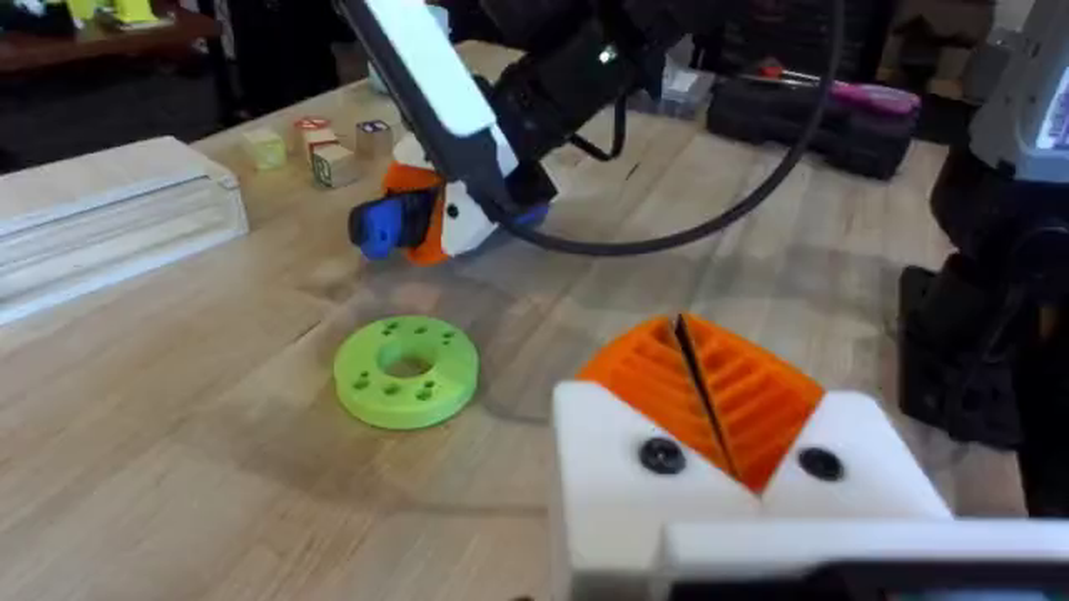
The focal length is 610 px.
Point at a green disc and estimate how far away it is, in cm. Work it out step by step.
Pixel: (406, 361)
Opposite edges: (334, 372), (476, 372)
Span in the image = 476 - 334 = 142 px
True span ≈ 8.5 cm
Distance = focal length · true span / span in the image = 610 · 8.5 / 142 = 36.5 cm
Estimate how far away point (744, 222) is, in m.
0.60
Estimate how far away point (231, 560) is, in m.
0.29
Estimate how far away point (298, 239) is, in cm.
51.3
